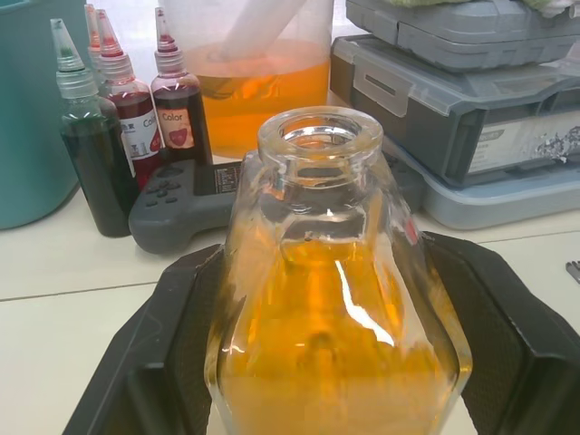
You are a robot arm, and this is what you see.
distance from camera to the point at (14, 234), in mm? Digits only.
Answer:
274
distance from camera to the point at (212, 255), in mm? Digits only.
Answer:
87
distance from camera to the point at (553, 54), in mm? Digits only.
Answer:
280
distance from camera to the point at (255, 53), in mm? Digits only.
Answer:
308
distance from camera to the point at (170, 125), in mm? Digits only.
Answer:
288
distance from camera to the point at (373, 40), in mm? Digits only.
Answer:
348
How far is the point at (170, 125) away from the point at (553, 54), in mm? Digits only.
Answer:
311
